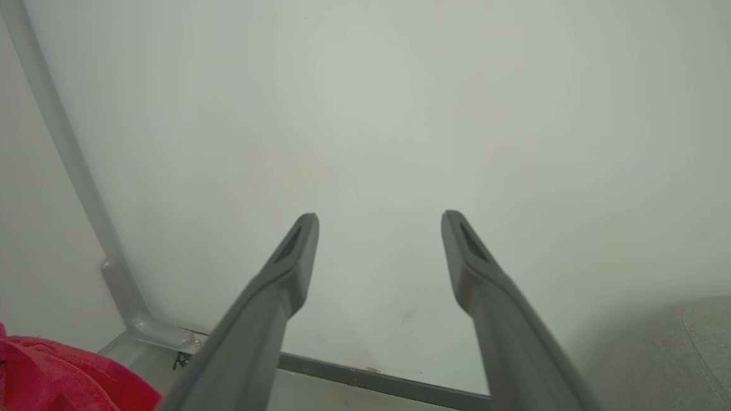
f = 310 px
Judging by depth only, is pixel (655, 7) nearer to the viewer than pixel (105, 315)? Write 1 for yes and 0 for no.
1

Distance of pixel (292, 164) from the lens?
Approx. 42.6 centimeters

Is pixel (404, 171) located more distant from the camera compared to pixel (146, 370)? Write 1 for yes and 0 for no.
0

